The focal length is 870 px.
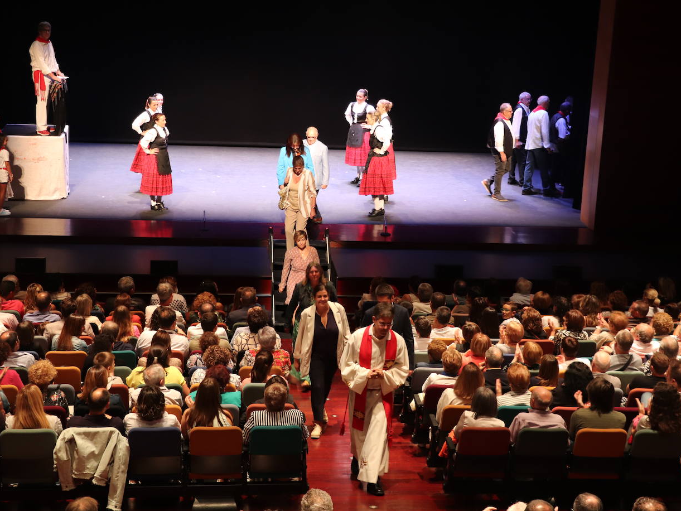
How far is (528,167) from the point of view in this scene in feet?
41.2

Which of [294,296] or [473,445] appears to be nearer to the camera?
[473,445]

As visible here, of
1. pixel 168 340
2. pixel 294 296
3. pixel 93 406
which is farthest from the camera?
pixel 294 296

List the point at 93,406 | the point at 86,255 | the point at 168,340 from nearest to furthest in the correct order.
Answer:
the point at 93,406
the point at 168,340
the point at 86,255

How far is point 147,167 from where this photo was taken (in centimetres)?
1062

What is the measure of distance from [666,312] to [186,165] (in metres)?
8.52

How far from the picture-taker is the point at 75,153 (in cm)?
1463

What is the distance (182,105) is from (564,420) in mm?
11874

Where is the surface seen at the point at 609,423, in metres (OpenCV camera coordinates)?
(1.54, 0.96, 4.99)

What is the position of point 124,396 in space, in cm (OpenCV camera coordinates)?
(-132, 86, 532)

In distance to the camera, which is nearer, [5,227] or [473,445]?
[473,445]

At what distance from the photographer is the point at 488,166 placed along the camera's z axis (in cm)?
1473

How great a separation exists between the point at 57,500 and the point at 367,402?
73.9 inches

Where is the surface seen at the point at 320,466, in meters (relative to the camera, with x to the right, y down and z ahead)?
(-0.13, 1.37, 5.66)

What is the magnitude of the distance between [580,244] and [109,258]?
209 inches

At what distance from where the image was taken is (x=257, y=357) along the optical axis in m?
5.48

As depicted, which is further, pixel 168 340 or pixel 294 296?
pixel 294 296

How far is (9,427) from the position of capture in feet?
15.9

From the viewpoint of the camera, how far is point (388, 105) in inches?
432

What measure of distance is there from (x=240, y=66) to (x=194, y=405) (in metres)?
11.5

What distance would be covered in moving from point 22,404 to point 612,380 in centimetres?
353

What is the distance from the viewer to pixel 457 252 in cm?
1005

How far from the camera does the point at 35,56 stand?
1085 centimetres
